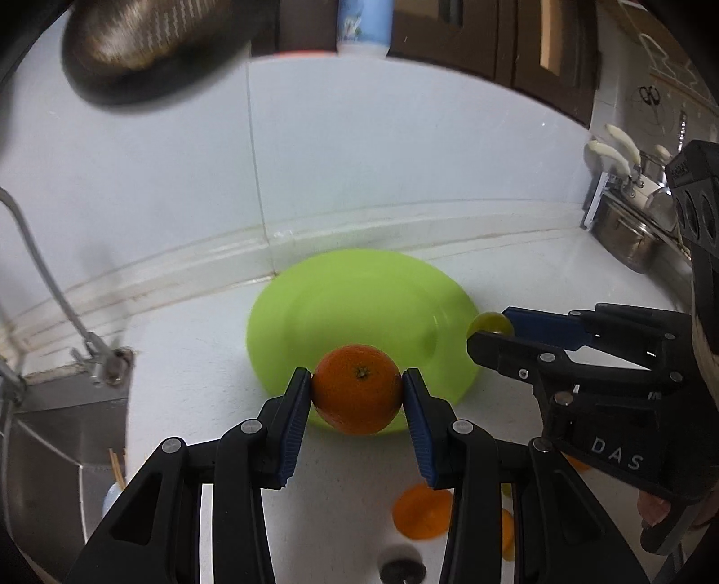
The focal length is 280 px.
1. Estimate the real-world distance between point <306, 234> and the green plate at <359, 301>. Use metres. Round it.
0.10 m.
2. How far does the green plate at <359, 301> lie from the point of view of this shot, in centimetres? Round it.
29 cm.
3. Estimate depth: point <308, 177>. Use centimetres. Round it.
27 cm.
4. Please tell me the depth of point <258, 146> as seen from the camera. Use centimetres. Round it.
23 cm.
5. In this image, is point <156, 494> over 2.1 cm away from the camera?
Yes.
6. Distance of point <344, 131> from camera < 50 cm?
Yes.
